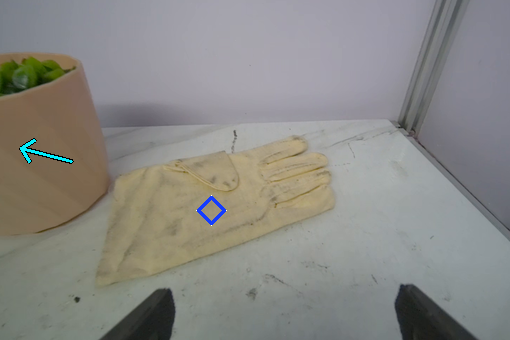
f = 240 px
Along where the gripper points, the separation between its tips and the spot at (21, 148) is 0.099 m.
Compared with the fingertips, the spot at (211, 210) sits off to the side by 0.070 m to the left.
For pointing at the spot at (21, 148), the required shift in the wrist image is up.
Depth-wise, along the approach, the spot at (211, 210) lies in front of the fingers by 0.136 m.
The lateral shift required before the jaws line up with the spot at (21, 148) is 0.188 m to the left.
